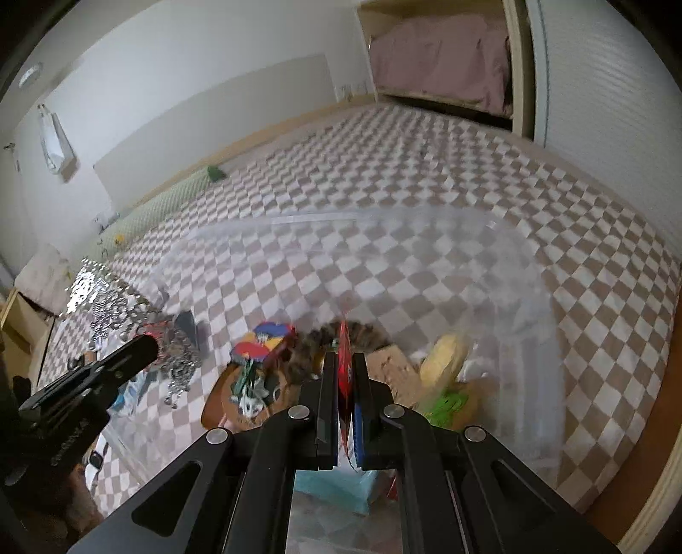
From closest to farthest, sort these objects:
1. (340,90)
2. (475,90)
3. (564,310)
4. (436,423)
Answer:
(436,423), (564,310), (475,90), (340,90)

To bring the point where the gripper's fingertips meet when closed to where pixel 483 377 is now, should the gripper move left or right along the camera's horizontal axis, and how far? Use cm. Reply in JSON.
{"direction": "right", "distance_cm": 17.4}

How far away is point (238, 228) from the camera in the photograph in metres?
0.264

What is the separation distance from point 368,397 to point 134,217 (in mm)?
1240

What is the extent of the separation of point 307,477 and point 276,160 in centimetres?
99.5

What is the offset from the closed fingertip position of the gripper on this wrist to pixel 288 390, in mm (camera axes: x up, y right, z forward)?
(-81, -66, 167)

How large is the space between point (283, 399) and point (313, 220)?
0.681 ft

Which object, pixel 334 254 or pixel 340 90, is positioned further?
pixel 340 90

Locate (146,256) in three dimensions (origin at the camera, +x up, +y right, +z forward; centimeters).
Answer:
(13.0, -70.0, 74.1)

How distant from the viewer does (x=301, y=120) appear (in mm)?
1044

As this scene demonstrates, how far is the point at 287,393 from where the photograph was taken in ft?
0.970

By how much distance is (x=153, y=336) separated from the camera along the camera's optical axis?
0.143 m

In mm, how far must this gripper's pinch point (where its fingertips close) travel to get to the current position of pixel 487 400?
236

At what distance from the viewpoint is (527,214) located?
1.402 feet

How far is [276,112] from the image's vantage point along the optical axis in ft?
3.179

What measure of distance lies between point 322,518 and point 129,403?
17.56 inches

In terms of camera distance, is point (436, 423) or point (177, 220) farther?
point (177, 220)

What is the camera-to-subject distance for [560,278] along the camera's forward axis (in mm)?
321

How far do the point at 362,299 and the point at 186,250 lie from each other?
269mm

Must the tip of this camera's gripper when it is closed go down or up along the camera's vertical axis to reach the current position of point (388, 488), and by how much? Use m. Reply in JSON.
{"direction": "down", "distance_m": 0.164}

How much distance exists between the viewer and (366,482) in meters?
0.206

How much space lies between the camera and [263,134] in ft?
3.319

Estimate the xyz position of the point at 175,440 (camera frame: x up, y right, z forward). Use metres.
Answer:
(-0.243, -0.276, 0.320)

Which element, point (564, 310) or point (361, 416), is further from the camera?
point (564, 310)

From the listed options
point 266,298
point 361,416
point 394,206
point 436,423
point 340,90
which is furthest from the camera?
point 340,90

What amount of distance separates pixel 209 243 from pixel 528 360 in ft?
1.091

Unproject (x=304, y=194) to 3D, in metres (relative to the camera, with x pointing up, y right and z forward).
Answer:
(0.267, -0.104, 0.675)
